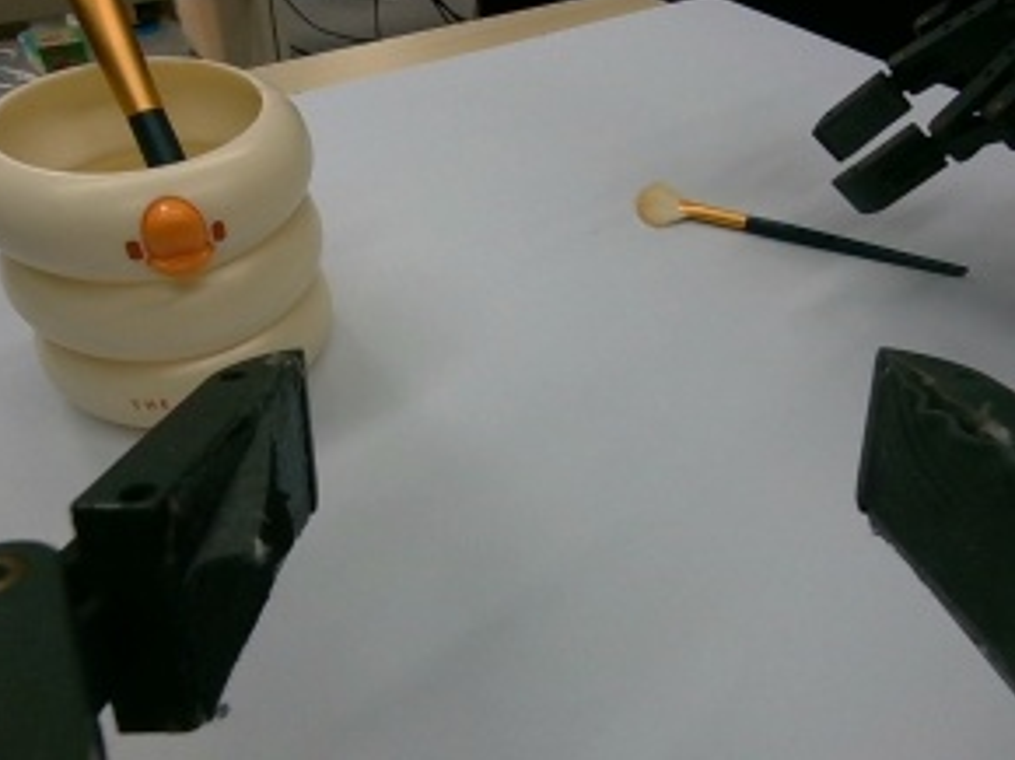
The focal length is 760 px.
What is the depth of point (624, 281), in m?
0.351
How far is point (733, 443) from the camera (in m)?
0.282
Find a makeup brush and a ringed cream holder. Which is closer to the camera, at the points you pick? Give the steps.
Makeup brush: pixel (666, 208), depth: about 39.2 cm
Ringed cream holder: pixel (159, 260), depth: about 20.9 cm
Depths: 20.9 < 39.2
Closer: ringed cream holder
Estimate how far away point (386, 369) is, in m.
0.298
